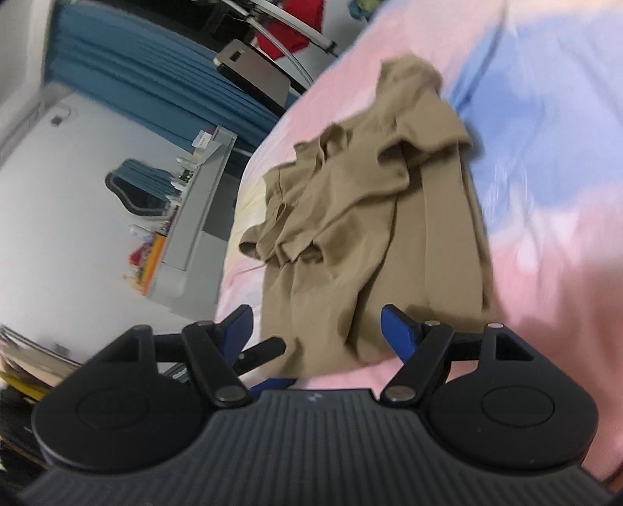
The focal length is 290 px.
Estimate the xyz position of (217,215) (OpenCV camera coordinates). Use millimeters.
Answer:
(-707, -193, 1996)

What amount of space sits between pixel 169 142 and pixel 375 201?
2220mm

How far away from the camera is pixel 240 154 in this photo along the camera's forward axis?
2.023 m

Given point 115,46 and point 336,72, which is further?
point 115,46

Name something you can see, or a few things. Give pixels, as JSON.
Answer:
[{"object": "red garment", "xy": [286, 31]}, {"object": "mirror", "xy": [194, 217]}]

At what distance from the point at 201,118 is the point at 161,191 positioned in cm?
59.9

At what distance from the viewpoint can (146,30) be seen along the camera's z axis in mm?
1231

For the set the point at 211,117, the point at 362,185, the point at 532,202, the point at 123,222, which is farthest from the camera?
the point at 211,117

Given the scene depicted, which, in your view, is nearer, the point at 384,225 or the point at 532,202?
the point at 532,202

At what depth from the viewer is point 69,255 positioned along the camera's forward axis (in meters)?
1.161

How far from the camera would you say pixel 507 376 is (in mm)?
53

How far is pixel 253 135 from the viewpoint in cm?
195.6

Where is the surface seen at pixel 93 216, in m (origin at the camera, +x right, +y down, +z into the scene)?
(-1.328, -0.155, 1.348)

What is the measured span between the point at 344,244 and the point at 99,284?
157.1 cm

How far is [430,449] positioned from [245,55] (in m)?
1.369

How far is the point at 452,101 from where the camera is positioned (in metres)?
0.256

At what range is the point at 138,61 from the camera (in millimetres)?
1400

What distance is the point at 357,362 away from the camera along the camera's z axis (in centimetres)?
21.5
